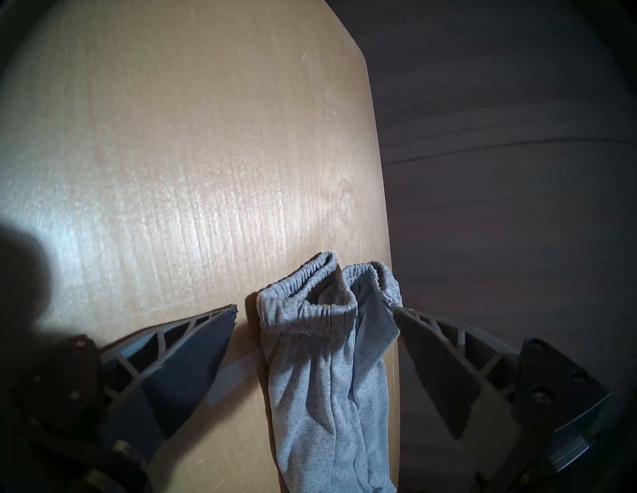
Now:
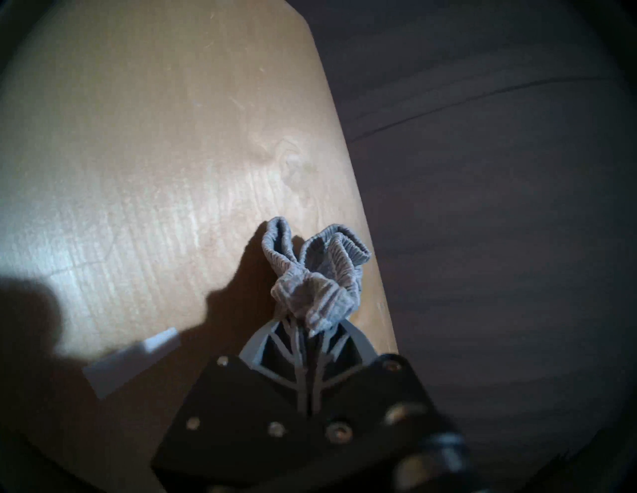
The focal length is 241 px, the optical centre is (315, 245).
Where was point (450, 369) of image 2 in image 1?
hidden
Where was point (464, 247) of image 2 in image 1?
[468, 286]
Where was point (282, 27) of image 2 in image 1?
[348, 68]
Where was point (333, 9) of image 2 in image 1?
[377, 40]
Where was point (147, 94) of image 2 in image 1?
[261, 134]
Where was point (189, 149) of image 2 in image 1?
[286, 188]
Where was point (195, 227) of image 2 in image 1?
[285, 257]
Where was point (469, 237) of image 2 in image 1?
[474, 277]
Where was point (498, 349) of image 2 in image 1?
hidden
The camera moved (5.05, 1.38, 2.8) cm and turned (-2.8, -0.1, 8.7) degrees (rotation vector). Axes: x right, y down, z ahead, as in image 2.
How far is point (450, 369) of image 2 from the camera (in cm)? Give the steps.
In image 1: hidden, so can't triangulate
Depth by eye ≈ 92.3 cm
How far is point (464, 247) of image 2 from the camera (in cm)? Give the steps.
In image 1: (468, 286)
Lens distortion: too large to triangulate
Depth by eye ≈ 80.0 cm
